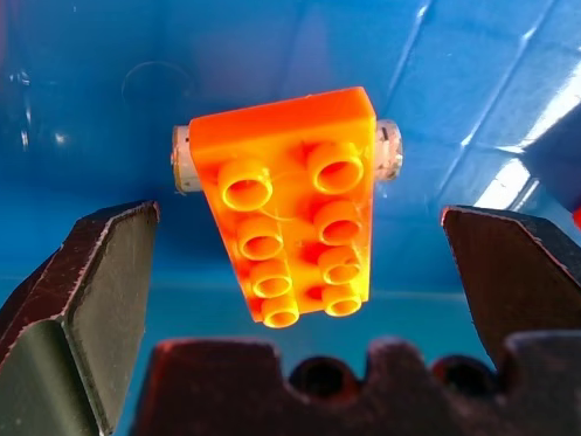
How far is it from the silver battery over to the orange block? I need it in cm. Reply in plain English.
The distance of the silver battery from the orange block is about 2.3 cm.
